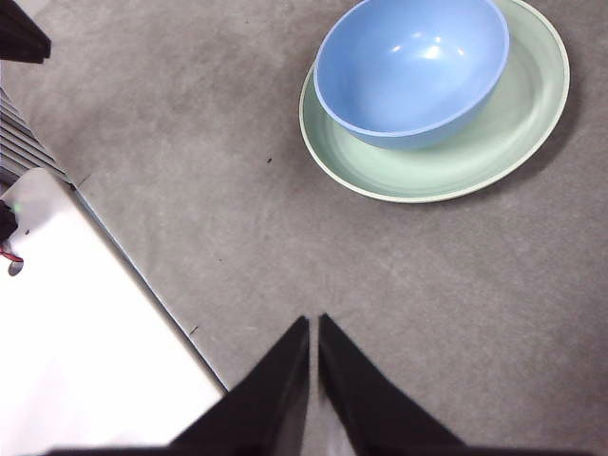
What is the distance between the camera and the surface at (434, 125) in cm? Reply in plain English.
The picture puts the surface at (434, 125) at a depth of 27.4 centimetres.
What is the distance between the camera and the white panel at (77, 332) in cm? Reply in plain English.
The picture puts the white panel at (77, 332) at a depth of 37.7 centimetres.
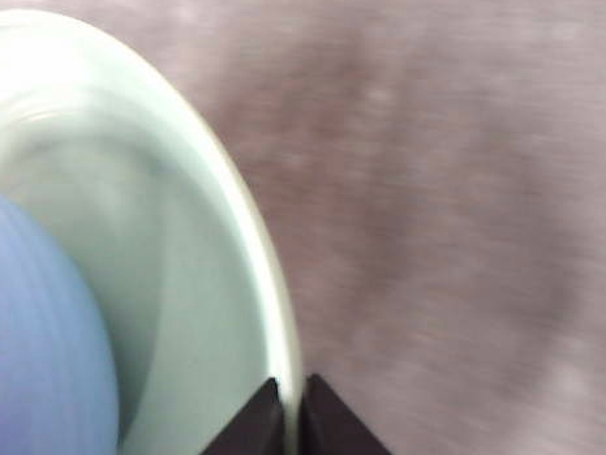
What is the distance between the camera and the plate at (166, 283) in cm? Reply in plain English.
The picture puts the plate at (166, 283) at a depth of 15.7 centimetres.
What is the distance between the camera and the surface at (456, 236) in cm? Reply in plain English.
The picture puts the surface at (456, 236) at a depth of 21.2 centimetres.
